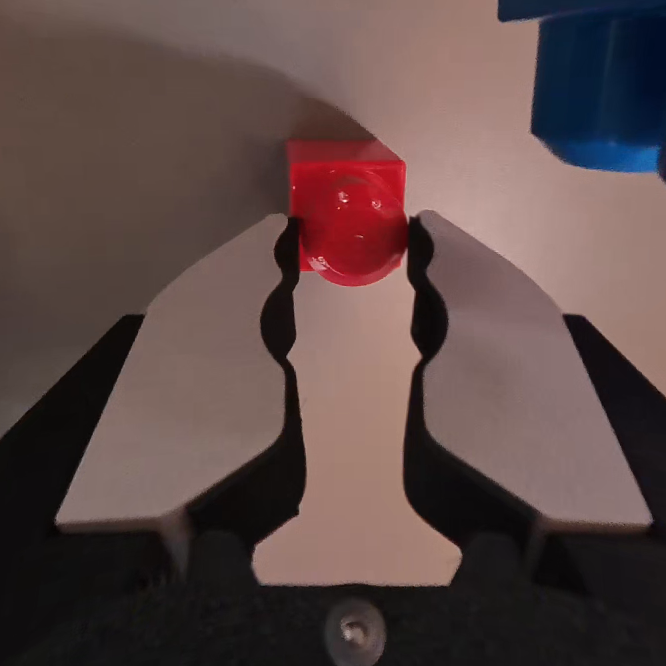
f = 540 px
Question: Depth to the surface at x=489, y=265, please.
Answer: 104 mm or so.

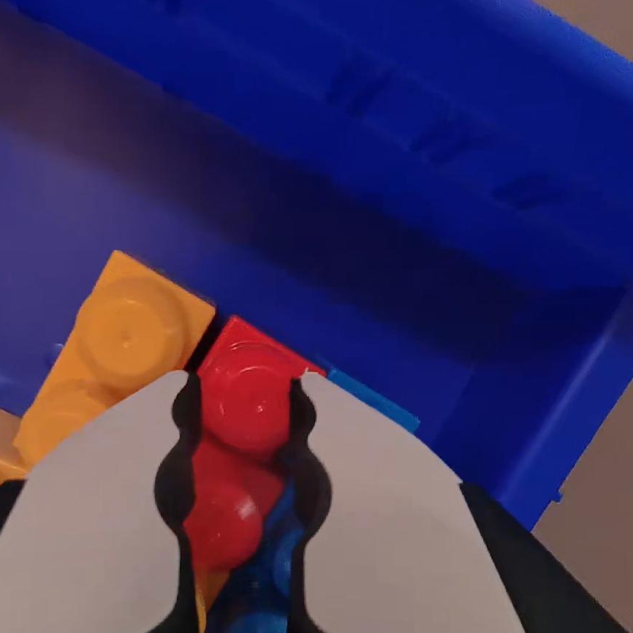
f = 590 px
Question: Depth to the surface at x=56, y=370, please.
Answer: 158 mm or so.

